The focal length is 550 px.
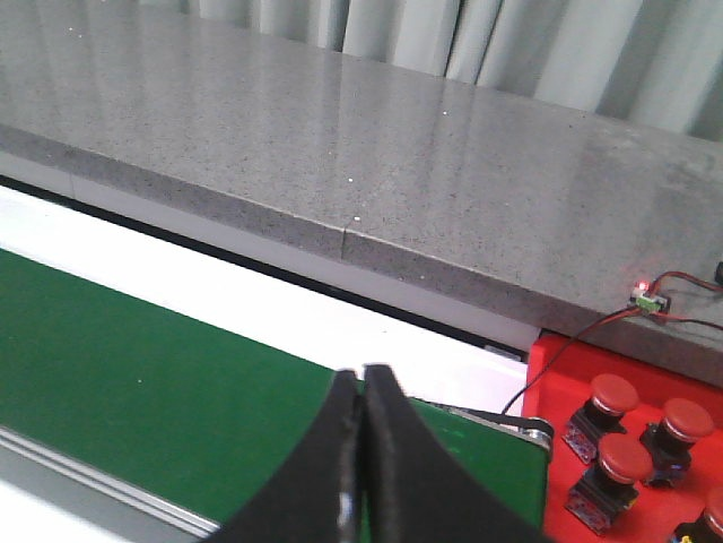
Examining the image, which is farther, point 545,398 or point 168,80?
point 168,80

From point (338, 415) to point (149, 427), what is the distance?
334mm

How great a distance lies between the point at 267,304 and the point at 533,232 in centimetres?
30.7

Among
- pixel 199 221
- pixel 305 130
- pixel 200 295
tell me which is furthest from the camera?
pixel 305 130

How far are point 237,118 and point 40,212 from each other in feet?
0.911

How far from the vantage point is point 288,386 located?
42.7 centimetres

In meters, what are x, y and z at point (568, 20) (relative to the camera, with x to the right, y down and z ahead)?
(0.377, -0.424, 1.002)

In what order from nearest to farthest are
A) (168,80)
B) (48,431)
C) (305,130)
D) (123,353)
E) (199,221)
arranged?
(48,431) → (123,353) → (199,221) → (305,130) → (168,80)

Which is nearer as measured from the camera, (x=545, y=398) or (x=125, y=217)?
(x=545, y=398)

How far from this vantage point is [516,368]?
57.8cm

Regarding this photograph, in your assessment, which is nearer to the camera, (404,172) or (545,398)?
(545,398)

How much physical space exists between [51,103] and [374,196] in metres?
0.449

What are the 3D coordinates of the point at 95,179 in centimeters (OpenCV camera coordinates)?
(-31.1, -9.4, 66.4)

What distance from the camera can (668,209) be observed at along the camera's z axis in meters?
0.721

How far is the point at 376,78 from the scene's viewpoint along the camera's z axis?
101.0 cm

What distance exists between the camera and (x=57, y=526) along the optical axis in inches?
15.29

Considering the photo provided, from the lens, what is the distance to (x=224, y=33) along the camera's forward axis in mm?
1115

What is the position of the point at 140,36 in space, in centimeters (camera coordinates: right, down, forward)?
(-39.7, -40.5, 102.6)

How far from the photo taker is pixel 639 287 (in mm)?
546

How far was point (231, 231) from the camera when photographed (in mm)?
644

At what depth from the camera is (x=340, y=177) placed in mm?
671

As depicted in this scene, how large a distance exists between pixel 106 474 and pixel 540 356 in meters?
0.393

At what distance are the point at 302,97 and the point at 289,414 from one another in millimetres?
600
